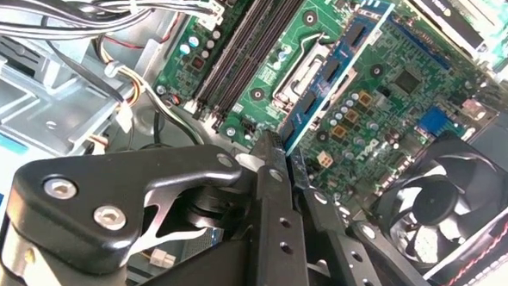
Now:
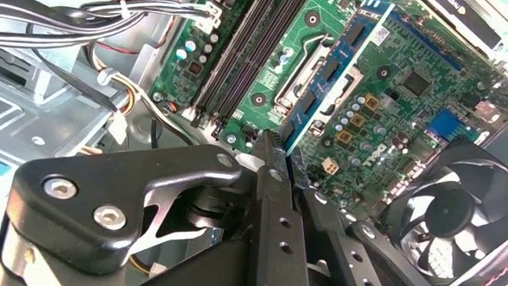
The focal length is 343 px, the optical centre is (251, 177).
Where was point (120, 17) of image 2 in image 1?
[128, 13]
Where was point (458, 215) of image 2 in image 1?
[443, 205]
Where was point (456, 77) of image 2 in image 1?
[445, 77]
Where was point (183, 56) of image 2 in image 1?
[187, 51]
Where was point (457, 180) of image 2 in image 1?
[444, 173]
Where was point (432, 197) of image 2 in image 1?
[420, 188]
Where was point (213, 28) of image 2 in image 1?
[216, 25]
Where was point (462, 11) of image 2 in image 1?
[448, 13]
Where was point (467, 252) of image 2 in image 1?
[451, 240]
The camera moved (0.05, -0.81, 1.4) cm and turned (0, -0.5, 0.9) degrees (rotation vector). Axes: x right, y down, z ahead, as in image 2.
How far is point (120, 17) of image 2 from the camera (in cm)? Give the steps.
In image 1: (128, 13)
Lens distortion: small
Without the rotation = (128, 13) rotated by (0, 0.5, -0.9) degrees = (129, 15)
Shift in x = 129 - 120 = 9 px, too small to triangulate
Estimated depth ≈ 21.0 cm
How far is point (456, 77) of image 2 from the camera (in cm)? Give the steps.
In image 1: (445, 77)
Lens distortion: small
Without the rotation = (445, 77) rotated by (0, 0.5, -0.9) degrees = (447, 73)
Shift in x = 447 - 456 = -9 px, too small to triangulate
Estimated depth ≈ 28.5 cm
